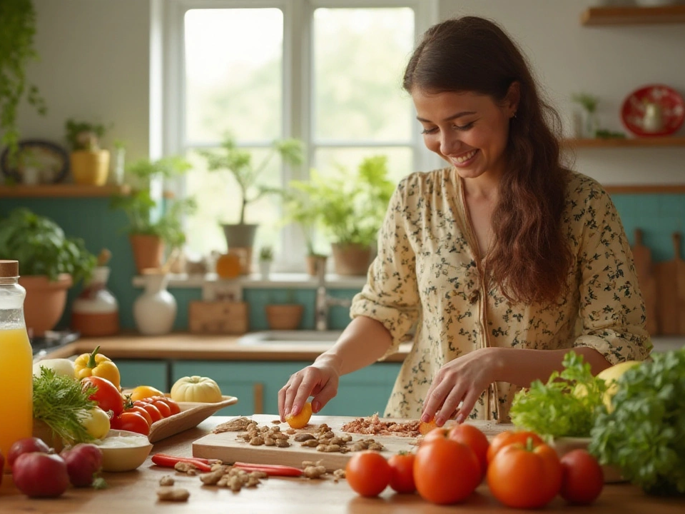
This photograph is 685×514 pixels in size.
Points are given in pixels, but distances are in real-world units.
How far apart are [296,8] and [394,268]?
234 cm

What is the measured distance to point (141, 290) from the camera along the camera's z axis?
13.2ft

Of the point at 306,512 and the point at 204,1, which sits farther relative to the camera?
the point at 204,1

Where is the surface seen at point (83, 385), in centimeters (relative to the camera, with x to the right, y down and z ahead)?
(-45, 22, 155)

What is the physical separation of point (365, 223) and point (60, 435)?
8.96 feet

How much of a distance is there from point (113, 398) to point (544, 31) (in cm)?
287

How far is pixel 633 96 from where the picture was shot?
3838mm

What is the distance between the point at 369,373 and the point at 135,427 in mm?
1782

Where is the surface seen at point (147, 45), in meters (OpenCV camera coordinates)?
(-0.87, -0.94, 3.96)

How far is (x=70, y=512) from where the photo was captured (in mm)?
1205

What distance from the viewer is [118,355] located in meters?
3.35

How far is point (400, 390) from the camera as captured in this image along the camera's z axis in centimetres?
220

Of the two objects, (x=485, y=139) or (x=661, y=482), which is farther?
(x=485, y=139)

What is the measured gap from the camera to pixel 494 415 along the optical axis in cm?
203

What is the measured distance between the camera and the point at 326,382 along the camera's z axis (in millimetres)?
1799

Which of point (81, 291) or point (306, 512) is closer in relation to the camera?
point (306, 512)

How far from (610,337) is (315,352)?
1.57m

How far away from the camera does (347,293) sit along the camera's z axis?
3951 millimetres

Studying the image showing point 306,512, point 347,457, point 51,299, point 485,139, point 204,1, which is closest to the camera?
point 306,512

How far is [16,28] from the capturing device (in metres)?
3.80

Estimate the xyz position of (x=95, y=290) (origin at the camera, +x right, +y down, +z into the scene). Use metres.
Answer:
(-1.05, 0.14, 3.77)

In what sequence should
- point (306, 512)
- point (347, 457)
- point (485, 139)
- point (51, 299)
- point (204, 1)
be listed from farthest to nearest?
point (204, 1), point (51, 299), point (485, 139), point (347, 457), point (306, 512)

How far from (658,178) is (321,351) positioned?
1.69 meters
